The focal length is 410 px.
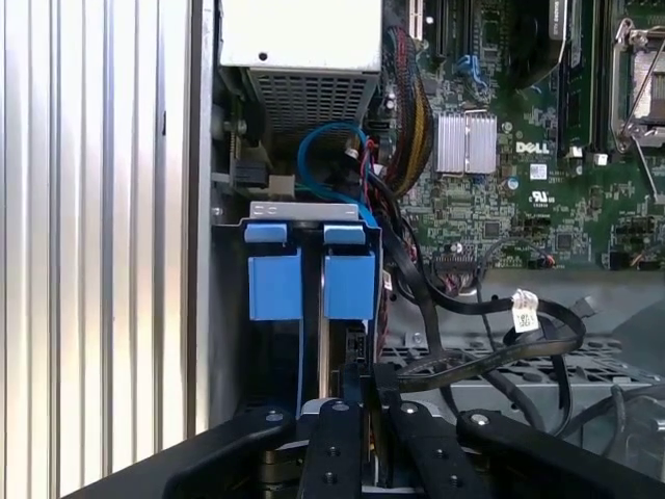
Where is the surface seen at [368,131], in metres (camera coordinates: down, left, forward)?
(-0.088, -0.025, 0.294)

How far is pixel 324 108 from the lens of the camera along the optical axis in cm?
20.0

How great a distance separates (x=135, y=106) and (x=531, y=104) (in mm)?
302

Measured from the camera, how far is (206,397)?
15.9cm

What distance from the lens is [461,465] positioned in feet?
0.275

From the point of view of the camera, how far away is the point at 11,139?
0.308 m

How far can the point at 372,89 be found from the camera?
0.176 meters

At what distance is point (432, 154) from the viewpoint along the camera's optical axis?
12.01 inches

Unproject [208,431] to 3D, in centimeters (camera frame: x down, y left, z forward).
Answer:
(4.4, 3.1, 10.0)

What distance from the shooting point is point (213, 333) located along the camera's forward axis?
0.164 meters

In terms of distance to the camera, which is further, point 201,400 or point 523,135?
point 523,135

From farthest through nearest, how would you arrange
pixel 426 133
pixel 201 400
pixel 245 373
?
pixel 245 373 > pixel 426 133 > pixel 201 400

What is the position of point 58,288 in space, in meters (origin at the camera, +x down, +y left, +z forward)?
(0.026, 0.212, 0.314)

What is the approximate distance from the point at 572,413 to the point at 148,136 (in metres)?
0.341

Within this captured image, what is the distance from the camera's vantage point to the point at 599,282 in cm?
32.4

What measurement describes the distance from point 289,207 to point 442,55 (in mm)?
206

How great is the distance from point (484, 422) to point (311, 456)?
4.6cm

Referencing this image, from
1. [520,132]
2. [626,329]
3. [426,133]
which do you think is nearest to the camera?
[426,133]

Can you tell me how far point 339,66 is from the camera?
0.516ft

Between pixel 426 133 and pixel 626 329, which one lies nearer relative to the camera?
pixel 426 133

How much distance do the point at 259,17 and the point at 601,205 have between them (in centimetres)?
28.9

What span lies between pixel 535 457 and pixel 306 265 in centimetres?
11.3

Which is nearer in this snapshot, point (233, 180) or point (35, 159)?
point (233, 180)
